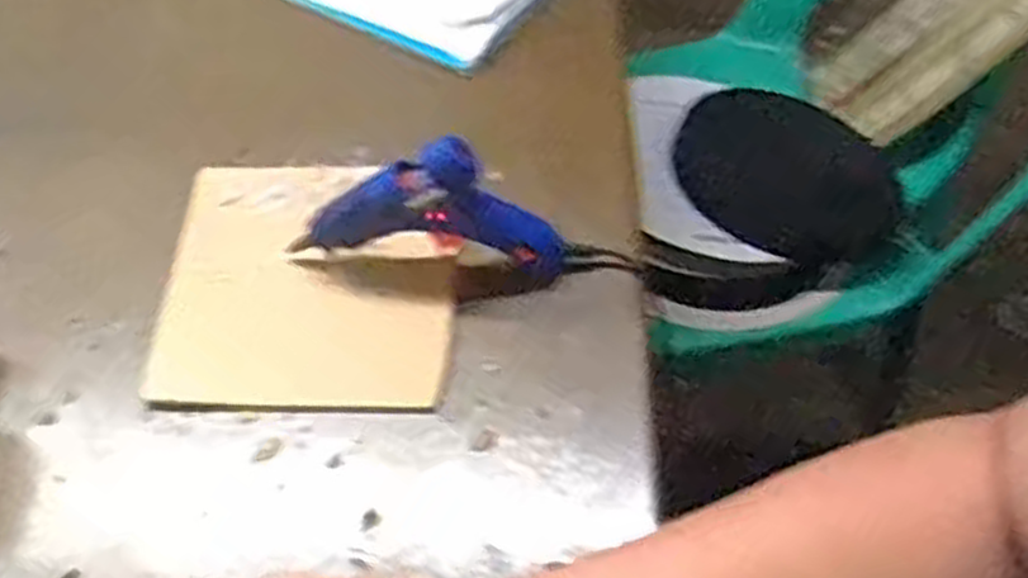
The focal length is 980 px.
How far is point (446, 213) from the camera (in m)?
0.495
